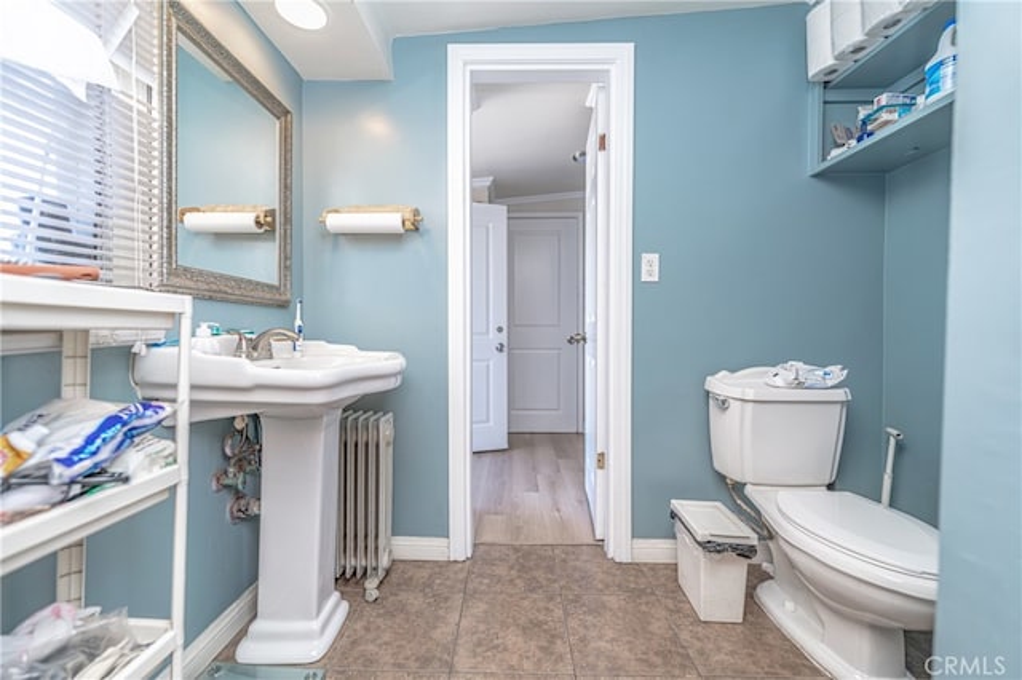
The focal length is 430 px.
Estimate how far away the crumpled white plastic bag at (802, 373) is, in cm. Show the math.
Opposite edges: (767, 373), (847, 375)
True size ≈ 27.8 cm
Apparent size = sqrt((847 - 767)^2 + (375 - 373)^2) = 80 px
Distance from the camera = focal length * true size / apparent size = 430 * 27.8 / 80 = 149.4 cm
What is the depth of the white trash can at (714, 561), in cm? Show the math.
Opposite edges: (715, 501), (715, 623)
True size ≈ 39.6 cm
Apparent size = 623 - 501 = 122 px
Distance from the camera = focal length * true size / apparent size = 430 * 39.6 / 122 = 139.6 cm
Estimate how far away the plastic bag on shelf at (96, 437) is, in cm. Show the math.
Opposite edges: (5, 427), (158, 426)
True size ≈ 23.0 cm
Apparent size = sqrt((158 - 5)^2 + (427 - 426)^2) = 153 px
Distance from the camera = focal length * true size / apparent size = 430 * 23.0 / 153 = 64.6 cm
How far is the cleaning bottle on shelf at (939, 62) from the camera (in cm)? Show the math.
Opposite edges: (948, 21), (941, 96)
True size ≈ 20.8 cm
Apparent size = sqrt((948 - 941)^2 + (96 - 21)^2) = 75 px
Distance from the camera = focal length * true size / apparent size = 430 * 20.8 / 75 = 119.3 cm
